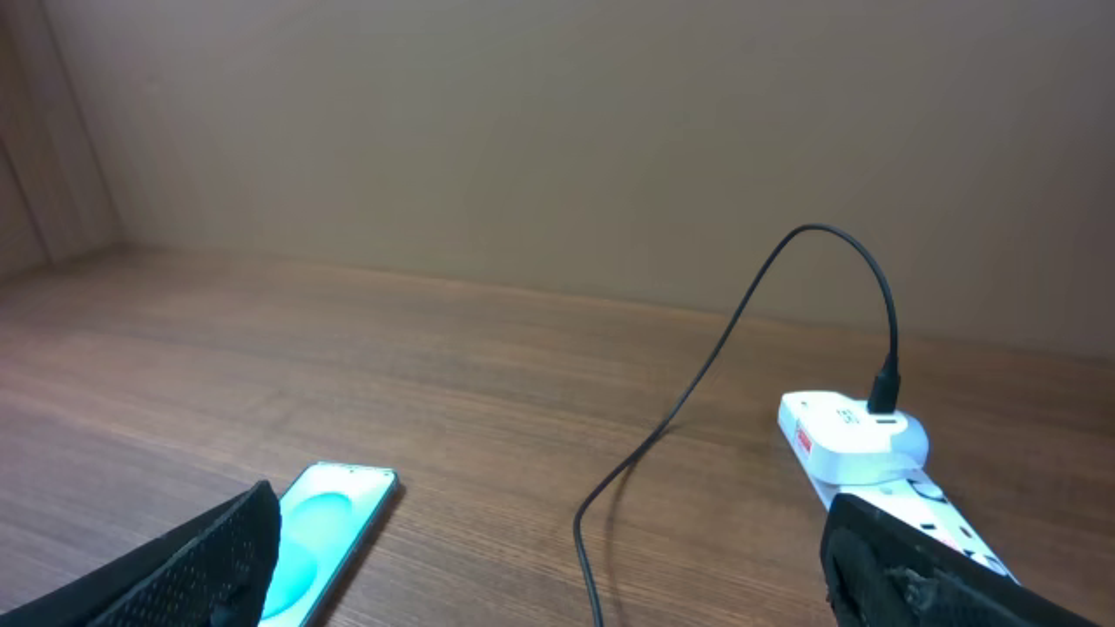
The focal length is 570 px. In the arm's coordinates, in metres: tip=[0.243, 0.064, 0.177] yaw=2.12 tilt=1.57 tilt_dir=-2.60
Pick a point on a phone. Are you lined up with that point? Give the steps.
Phone: at (335, 502)
Spot straight below the gripper: below the picture
Gap right in the picture ≈ -0.140 m
Gap up in the picture ≈ 0.200 m
Picture right, in the arm's axes = (cos(yaw), sin(yaw)) = (cos(2.12), sin(2.12)) = (-0.522, 0.853)
Picture up, in the arm's axes = (-sin(yaw), cos(yaw)) = (-0.853, -0.522)
Move = gap right × picture right + gap up × picture up = -0.140 × (-0.522, 0.853) + 0.200 × (-0.853, -0.522) = (-0.098, -0.224) m
New position = tip + move = (0.243, 0.064) + (-0.098, -0.224) = (0.145, -0.160) m
Length of the move = √((-0.098)² + (-0.224)²) = 0.244 m
Lined up (within 0.02 m)? 0.244 ≥ 0.02, so no
